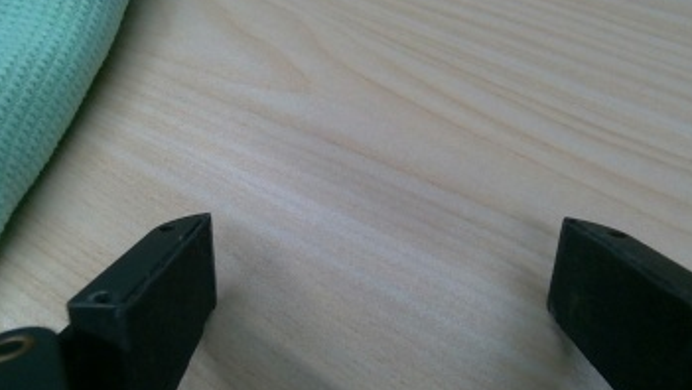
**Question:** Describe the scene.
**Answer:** Two black gripper fingers reach in from the lower left and lower right, spread apart over a pale wood-grain surface. A mint-green, textured item that looks like fabric is partly visible in the upper left corner. There is nothing between the fingers.

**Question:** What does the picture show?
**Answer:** It shows a black gripper over a light wood-grain surface, with part of a mint-green, fabric-like item at the upper left.

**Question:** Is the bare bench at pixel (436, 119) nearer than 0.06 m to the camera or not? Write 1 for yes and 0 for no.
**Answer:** 0

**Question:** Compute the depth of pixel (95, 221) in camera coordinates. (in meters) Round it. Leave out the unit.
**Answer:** 0.11

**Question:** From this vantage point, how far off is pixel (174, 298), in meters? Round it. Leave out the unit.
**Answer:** 0.07

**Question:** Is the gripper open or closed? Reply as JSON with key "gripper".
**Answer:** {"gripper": "open"}

